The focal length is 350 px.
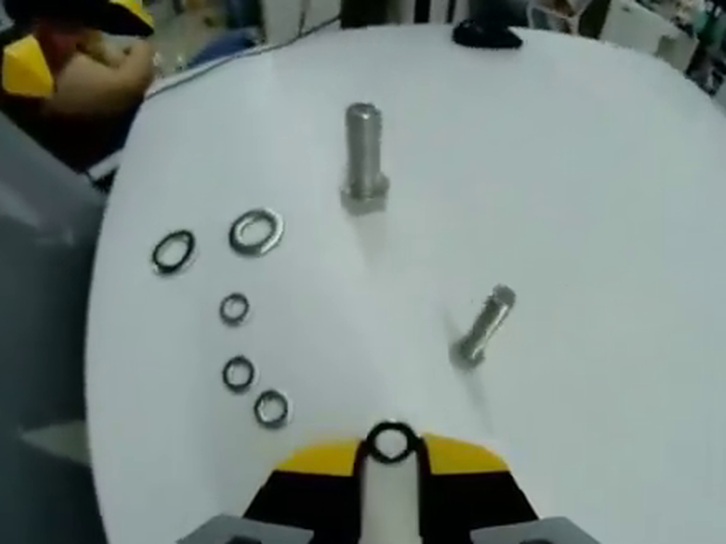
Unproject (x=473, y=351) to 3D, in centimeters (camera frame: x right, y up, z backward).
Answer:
(5.1, -3.6, -15.3)

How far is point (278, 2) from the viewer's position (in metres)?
1.51

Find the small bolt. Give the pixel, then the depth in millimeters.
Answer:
[482,324], 134 millimeters

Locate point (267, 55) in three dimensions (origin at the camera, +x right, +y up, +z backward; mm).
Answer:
(-129, 285, -387)

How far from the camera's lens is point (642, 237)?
8.08 inches

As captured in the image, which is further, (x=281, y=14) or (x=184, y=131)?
(x=281, y=14)

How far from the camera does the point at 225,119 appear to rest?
0.973 ft

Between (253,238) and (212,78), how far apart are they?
0.29m

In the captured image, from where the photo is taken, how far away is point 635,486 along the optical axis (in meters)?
0.12

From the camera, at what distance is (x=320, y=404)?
15.6 cm

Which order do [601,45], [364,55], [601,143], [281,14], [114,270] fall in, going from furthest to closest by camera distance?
[281,14]
[601,45]
[364,55]
[601,143]
[114,270]

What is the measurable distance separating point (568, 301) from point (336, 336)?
0.13 meters

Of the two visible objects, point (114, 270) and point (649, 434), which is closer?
point (649, 434)

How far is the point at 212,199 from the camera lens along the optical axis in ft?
0.77

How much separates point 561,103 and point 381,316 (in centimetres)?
32.3

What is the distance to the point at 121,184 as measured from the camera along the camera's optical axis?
0.26 m

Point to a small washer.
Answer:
[392, 445]

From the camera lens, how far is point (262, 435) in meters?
0.15

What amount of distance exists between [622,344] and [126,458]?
28.8 cm
